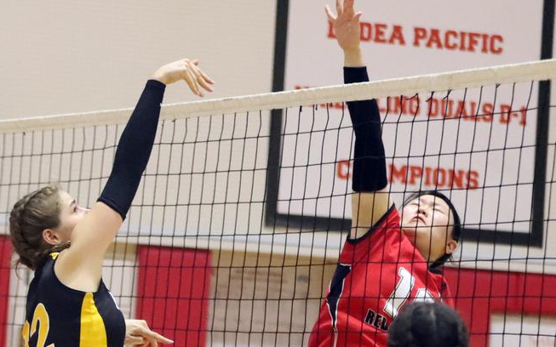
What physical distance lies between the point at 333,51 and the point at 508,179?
1.51 m

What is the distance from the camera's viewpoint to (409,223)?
6637 mm

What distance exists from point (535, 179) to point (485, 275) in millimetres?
857

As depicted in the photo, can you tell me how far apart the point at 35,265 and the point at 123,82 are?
7.98 meters

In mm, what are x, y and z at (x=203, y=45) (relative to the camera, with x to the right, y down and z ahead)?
(-513, -887, 13820)

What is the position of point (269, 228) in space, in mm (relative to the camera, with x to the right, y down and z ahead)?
(-58, 373, 13585)

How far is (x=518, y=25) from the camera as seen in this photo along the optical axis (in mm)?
14274

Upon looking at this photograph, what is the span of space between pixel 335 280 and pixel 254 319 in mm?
7317

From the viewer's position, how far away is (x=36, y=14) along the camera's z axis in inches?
535

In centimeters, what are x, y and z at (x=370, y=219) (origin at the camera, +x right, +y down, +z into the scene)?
(29, 14, 623)

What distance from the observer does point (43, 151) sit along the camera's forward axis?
43.8 feet

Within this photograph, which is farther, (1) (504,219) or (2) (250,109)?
(1) (504,219)

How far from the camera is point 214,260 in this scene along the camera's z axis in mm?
13419

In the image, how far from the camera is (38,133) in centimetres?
1351

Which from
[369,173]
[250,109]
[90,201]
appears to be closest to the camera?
[369,173]

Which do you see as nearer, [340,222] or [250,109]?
[250,109]

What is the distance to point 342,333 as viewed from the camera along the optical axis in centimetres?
604

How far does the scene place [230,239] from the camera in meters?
13.4

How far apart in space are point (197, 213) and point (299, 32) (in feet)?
4.76

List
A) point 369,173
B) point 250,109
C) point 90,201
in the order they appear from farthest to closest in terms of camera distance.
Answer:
point 90,201 → point 250,109 → point 369,173

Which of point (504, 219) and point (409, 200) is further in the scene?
point (504, 219)

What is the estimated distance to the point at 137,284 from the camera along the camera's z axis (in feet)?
43.0

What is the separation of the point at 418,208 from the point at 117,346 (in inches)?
60.8
